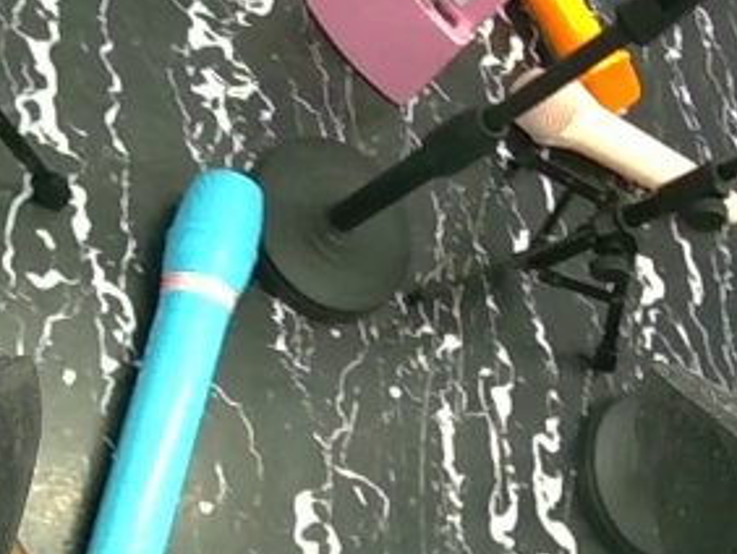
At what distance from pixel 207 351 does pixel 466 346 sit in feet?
0.645

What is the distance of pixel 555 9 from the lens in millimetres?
739

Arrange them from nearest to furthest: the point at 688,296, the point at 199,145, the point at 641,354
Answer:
the point at 199,145 → the point at 641,354 → the point at 688,296

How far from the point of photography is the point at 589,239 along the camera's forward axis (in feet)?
1.956

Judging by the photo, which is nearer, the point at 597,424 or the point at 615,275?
the point at 615,275

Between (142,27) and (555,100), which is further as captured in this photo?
(555,100)

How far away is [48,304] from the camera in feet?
1.570

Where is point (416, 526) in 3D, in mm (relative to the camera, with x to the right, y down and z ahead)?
(26, 135, 560)

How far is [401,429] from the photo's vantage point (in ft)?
1.887

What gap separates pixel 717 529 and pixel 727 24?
0.906m

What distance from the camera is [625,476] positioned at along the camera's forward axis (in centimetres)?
63.7

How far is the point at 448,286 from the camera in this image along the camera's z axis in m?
0.630

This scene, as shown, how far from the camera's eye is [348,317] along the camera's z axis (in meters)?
0.570

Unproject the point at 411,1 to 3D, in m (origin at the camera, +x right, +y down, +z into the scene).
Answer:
(0.025, -0.162, 0.601)

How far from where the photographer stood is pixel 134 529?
438 millimetres

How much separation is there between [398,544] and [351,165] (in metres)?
0.214

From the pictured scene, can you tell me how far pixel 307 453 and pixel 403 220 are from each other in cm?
15.4

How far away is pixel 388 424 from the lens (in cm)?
57.1

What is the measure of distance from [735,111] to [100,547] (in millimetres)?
687

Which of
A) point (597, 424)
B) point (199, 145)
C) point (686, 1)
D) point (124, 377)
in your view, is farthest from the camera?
point (597, 424)

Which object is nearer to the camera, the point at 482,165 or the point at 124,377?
the point at 124,377

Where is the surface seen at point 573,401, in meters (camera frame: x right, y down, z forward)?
(0.132, 0.080, 0.663)

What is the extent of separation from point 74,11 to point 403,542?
333mm
